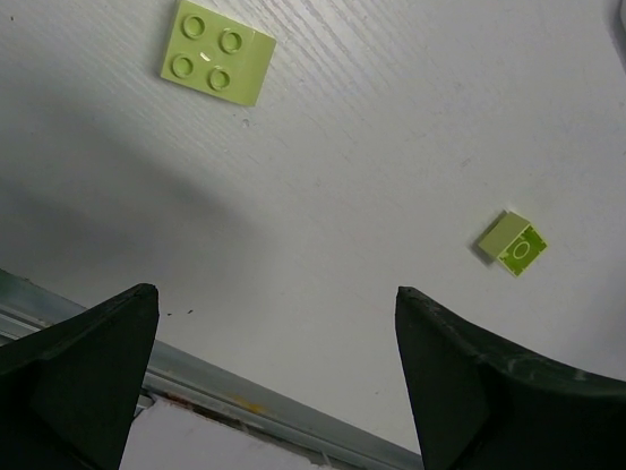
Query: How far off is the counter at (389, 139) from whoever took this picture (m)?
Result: Around 0.256 meters.
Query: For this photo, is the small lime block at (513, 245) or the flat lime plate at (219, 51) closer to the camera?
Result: I'd say the flat lime plate.
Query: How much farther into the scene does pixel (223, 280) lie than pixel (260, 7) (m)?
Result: 0.056 meters, approximately.
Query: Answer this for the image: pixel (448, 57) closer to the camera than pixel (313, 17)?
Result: no
